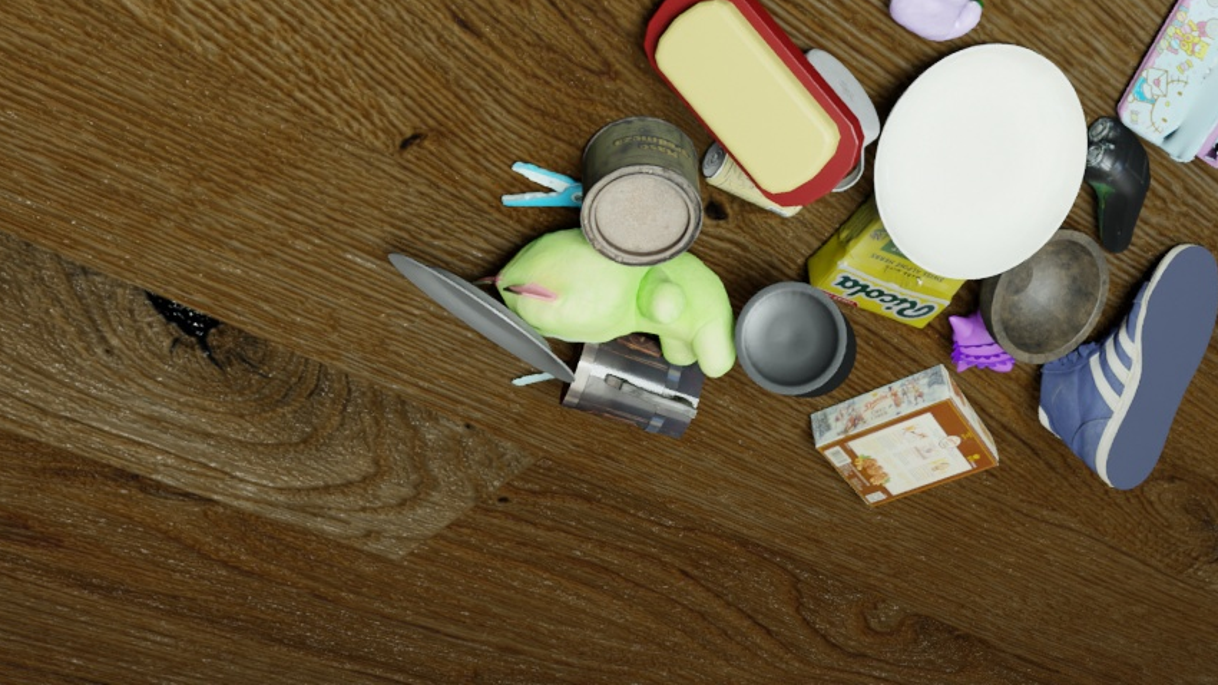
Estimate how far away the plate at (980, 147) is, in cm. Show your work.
Edges: (980, 44), (980, 279)
Actual span across the view ≈ 17.9 cm
Apparent span = 279 - 44 = 235 px
Focal length ≈ 1310 px
Distance from the camera = focal length * actual span / apparent span = 1310 * 17.9 / 235 = 99.8 cm
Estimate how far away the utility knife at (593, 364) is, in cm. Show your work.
Edges: (513, 379), (679, 379)
Actual span across the view ≈ 15.0 cm
Apparent span = 679 - 513 = 166 px
Distance from the camera = focal length * actual span / apparent span = 1310 * 15.0 / 166 = 118.4 cm
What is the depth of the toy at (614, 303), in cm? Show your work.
Edges: (492, 279), (732, 339)
Actual span across the view ≈ 19.9 cm
Apparent span = sqrt((732 - 492)^2 + (339 - 279)^2) = 247 px
Distance from the camera = focal length * actual span / apparent span = 1310 * 19.9 / 247 = 105.5 cm
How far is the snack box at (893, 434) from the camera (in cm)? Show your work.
Edges: (832, 466), (975, 410)
Actual span across the view ≈ 15.3 cm
Apparent span = sqrt((975 - 832)^2 + (466 - 410)^2) = 154 px
Distance from the camera = focal length * actual span / apparent span = 1310 * 15.3 / 154 = 130.1 cm
